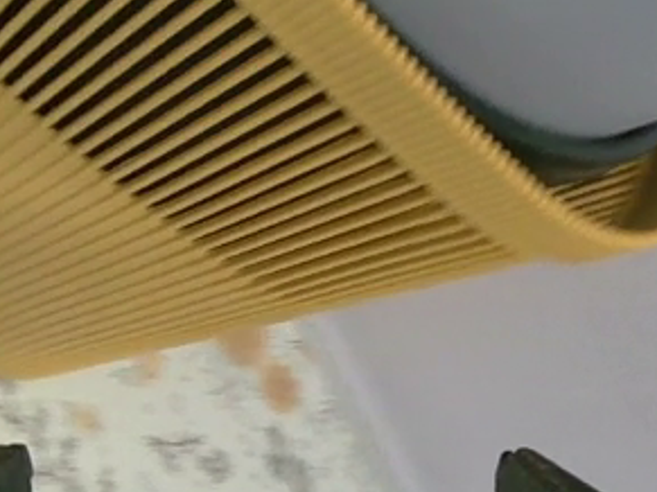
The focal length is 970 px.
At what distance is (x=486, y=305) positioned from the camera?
51.8 cm

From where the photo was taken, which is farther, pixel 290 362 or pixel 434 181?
pixel 290 362

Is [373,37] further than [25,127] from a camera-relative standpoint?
No

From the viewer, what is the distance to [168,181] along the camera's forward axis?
24.9cm

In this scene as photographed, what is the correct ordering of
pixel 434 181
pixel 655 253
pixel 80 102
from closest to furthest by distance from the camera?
pixel 434 181
pixel 80 102
pixel 655 253

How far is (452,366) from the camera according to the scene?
0.548 meters

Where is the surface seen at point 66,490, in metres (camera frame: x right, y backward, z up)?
(-0.122, -0.436, -0.114)

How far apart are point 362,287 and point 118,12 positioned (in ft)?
0.327

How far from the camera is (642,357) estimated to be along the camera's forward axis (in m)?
0.478

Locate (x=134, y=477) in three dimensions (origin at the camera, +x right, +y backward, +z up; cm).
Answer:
(-9.5, -46.2, -11.3)

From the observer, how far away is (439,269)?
250 mm

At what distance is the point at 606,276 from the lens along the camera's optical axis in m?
0.472

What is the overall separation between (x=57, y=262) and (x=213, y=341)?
0.734 ft

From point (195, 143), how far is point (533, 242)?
3.25 inches

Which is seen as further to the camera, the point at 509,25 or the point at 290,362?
the point at 290,362

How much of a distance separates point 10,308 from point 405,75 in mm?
213

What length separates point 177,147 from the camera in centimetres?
23.9

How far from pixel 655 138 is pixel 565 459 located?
310mm

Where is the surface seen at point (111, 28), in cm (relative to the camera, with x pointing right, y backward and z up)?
(-4.7, -21.4, 4.7)

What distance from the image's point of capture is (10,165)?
0.268 m

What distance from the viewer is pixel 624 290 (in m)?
0.469

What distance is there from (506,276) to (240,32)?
0.327 metres

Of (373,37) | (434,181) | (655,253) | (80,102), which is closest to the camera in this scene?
(373,37)
